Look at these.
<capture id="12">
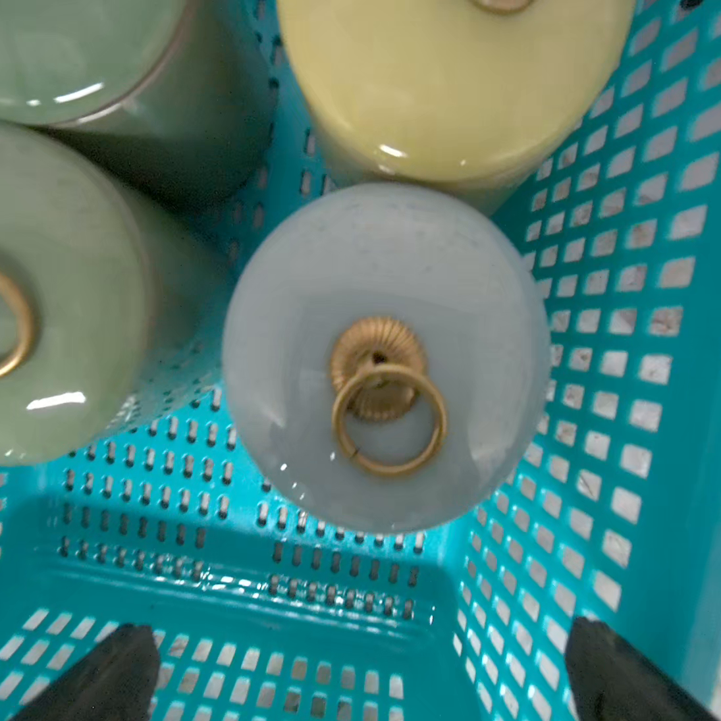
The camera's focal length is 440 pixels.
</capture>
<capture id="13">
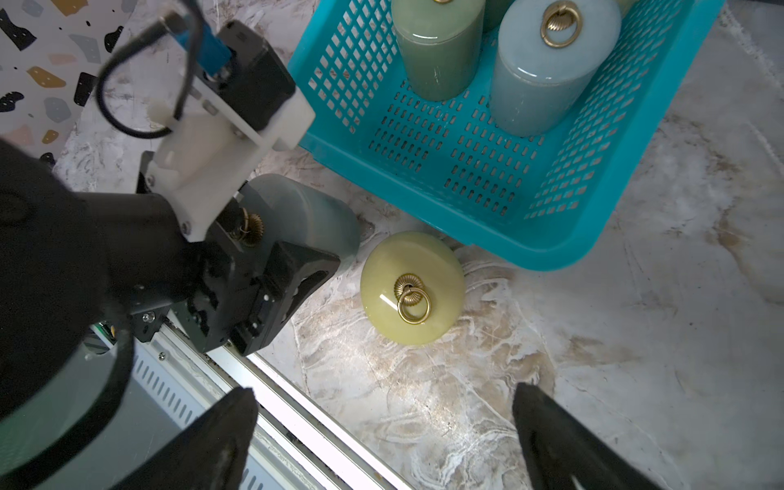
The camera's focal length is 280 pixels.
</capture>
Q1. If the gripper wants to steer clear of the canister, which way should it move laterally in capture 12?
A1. right

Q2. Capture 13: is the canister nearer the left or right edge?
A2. right

